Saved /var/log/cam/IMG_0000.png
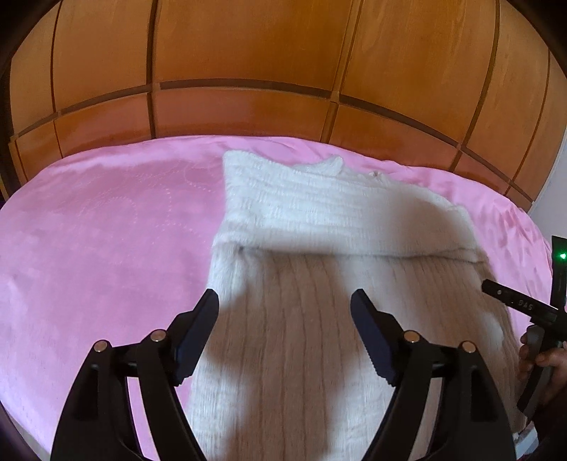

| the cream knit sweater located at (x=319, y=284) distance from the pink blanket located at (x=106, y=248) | 25.8 cm |
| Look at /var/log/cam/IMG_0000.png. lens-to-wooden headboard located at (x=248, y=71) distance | 33.4 cm |
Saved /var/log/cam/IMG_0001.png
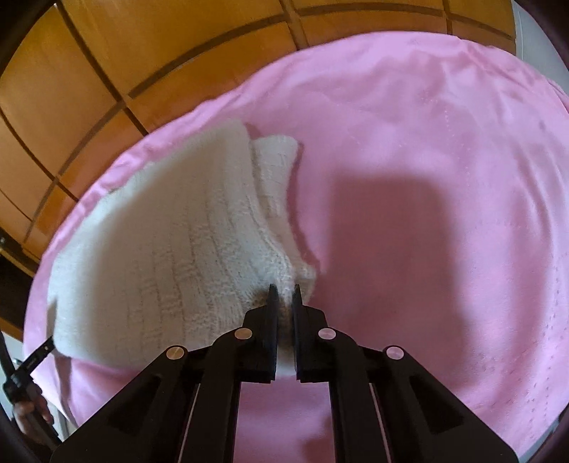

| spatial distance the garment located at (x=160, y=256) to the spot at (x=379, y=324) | 17.5 cm |
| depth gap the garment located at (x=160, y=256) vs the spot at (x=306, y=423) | 7.2 cm |
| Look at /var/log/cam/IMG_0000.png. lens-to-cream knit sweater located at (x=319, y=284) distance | 21.1 cm |
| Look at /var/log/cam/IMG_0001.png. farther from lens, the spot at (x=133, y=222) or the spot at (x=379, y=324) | The spot at (x=133, y=222) |
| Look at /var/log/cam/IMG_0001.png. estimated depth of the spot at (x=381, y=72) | 22.1 cm |
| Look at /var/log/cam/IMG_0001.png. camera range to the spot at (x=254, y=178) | 17.2 cm |
